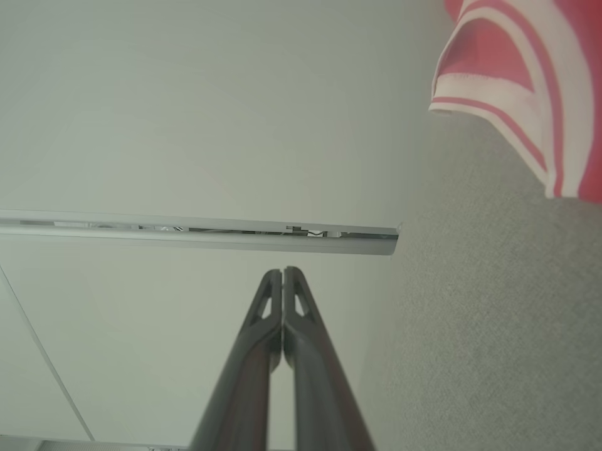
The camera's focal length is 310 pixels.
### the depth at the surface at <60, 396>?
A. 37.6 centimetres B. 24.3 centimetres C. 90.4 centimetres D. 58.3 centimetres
C. 90.4 centimetres

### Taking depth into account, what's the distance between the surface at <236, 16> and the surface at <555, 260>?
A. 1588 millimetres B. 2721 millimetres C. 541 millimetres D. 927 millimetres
C. 541 millimetres

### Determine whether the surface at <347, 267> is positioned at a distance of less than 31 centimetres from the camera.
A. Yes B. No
B. No

